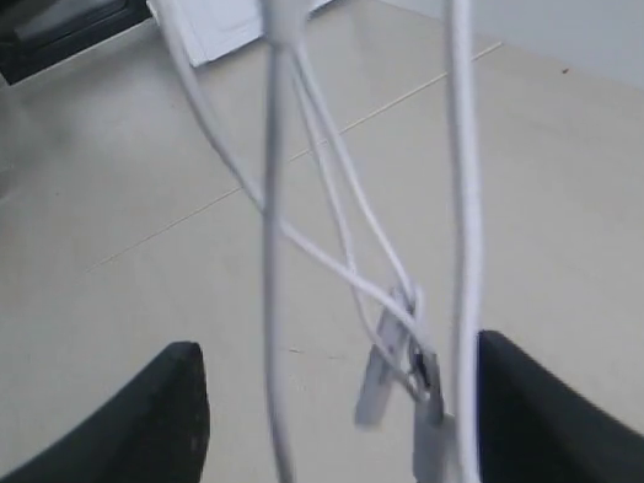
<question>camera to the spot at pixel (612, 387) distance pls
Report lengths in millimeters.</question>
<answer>The camera sees the spot at pixel (612, 387) at a depth of 389 mm.</answer>
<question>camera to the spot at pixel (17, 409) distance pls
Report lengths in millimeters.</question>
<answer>The camera sees the spot at pixel (17, 409) at a depth of 549 mm.</answer>
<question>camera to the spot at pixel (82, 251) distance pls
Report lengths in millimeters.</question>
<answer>The camera sees the spot at pixel (82, 251) at a depth of 715 mm.</answer>
